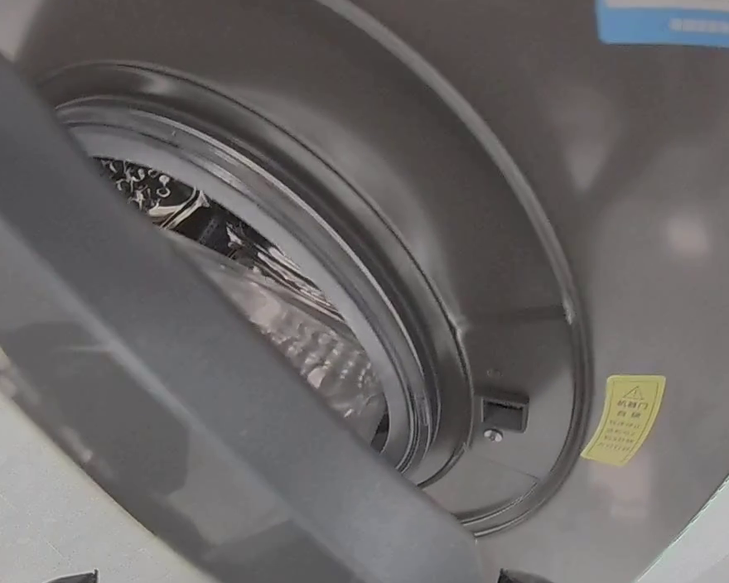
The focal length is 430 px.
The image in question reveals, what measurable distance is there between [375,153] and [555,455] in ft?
0.459

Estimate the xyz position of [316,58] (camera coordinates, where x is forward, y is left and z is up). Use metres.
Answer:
(0.106, 0.010, 0.060)

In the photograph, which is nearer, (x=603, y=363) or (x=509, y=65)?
(x=509, y=65)

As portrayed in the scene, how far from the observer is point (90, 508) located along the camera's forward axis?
70.4 centimetres

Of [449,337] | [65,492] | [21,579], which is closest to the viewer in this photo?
[449,337]

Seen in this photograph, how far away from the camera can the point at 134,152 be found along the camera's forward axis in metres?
0.156

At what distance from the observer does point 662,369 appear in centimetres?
12.0

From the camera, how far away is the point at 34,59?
0.140m

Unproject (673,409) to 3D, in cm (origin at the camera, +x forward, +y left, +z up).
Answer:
(12.7, -10.4, -3.5)

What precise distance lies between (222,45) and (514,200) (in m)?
0.090

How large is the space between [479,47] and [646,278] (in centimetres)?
7.0

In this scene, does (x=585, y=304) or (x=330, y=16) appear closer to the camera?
(x=330, y=16)

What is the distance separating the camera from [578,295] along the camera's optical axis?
120mm

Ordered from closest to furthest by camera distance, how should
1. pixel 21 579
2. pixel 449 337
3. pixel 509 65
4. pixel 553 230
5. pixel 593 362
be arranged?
pixel 509 65 < pixel 553 230 < pixel 593 362 < pixel 449 337 < pixel 21 579

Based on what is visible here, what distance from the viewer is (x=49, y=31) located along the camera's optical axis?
0.414 ft

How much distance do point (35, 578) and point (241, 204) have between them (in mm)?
951

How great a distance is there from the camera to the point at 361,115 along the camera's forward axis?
0.114 metres

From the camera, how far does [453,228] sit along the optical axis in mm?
127

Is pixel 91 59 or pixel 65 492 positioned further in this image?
pixel 65 492

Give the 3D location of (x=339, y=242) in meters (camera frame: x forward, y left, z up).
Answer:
(0.152, 0.009, 0.017)

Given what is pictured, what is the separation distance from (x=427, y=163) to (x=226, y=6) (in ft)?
0.223

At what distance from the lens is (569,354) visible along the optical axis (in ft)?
0.442

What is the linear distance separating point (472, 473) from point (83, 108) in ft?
0.826
